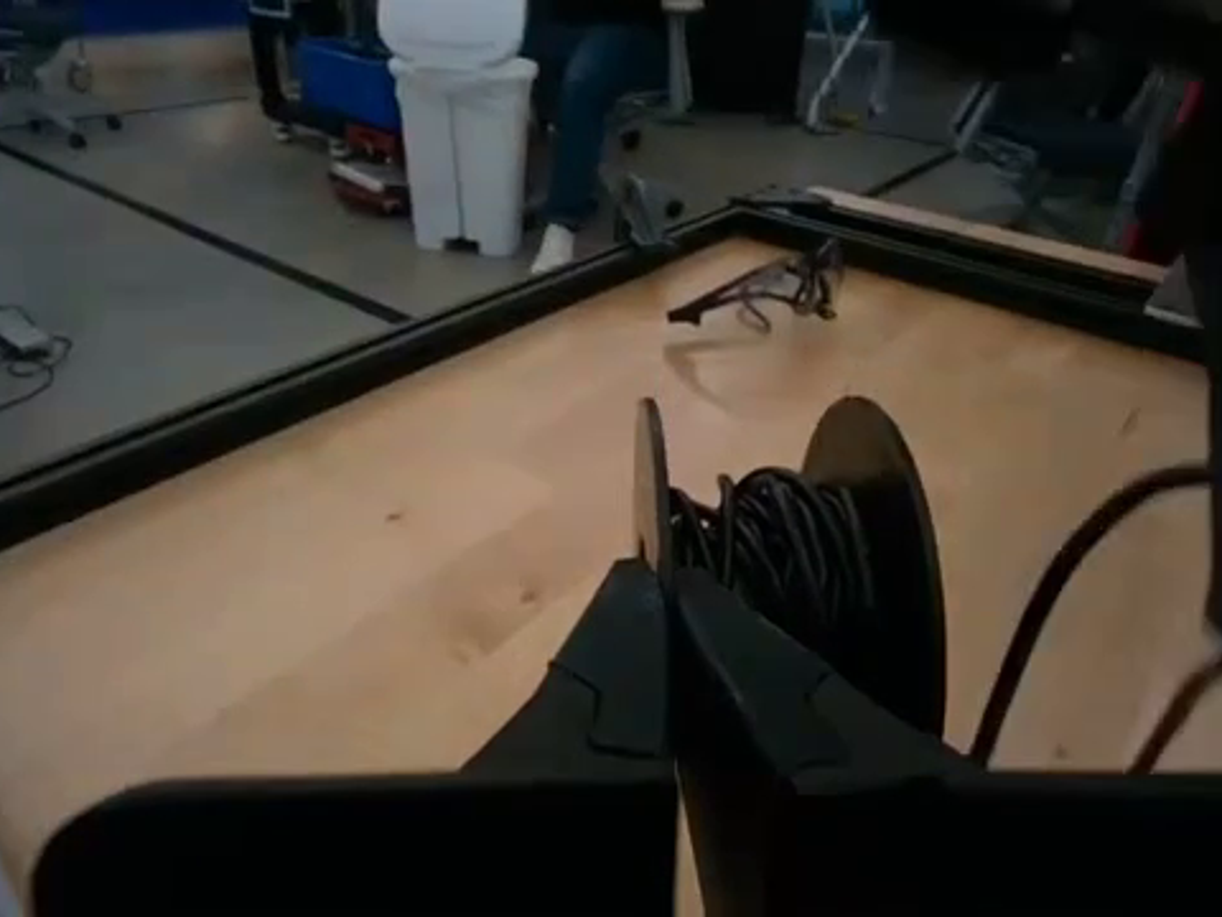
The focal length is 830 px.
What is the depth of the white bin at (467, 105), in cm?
262.0
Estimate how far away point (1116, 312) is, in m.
0.50
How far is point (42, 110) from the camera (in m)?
3.81
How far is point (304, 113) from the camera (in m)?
3.45
